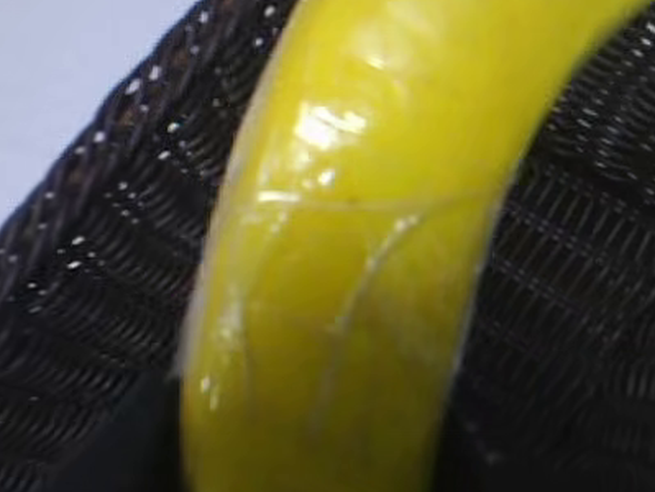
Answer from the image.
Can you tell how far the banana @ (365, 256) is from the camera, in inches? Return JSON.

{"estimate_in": 3.3}

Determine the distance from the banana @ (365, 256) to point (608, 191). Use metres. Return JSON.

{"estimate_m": 0.233}

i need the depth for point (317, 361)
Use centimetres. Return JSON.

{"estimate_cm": 8.6}

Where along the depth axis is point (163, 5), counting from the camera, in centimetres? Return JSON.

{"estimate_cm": 32.5}

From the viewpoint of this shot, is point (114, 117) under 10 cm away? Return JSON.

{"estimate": false}

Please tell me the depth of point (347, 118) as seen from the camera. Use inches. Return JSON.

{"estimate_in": 3.2}

